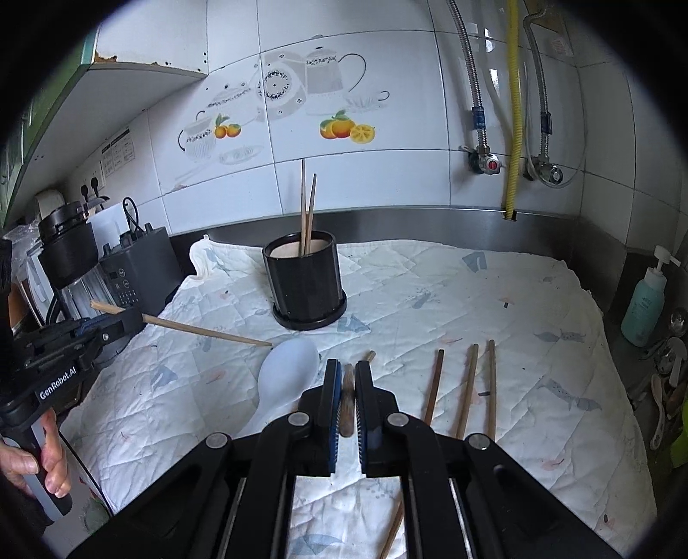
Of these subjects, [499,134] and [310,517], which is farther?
[499,134]

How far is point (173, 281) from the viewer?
505 mm

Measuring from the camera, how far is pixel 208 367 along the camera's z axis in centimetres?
31.4

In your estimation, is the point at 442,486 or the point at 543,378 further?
the point at 543,378

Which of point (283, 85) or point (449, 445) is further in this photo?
point (283, 85)

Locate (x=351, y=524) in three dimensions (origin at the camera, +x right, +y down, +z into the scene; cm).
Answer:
(0.5, 17.5, 14.8)

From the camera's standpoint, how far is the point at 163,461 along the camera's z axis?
19.0 cm

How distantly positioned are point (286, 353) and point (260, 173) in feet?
1.220

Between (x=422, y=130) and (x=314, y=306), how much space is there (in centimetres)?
36.0

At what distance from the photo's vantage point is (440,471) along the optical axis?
55 millimetres

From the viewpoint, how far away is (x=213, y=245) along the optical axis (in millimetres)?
533

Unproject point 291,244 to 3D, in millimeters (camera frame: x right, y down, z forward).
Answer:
(-85, -82, 402)

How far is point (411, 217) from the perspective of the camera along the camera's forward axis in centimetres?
45.6

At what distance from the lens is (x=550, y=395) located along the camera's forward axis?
0.208m

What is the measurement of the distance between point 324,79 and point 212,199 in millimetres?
349

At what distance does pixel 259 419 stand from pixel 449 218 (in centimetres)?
44.0

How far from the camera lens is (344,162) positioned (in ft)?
1.460

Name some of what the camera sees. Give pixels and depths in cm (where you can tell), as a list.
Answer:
- yellow hose (515,106): 29.2 cm
- white spoon (286,379): 28.5 cm
- soap bottle (643,301)
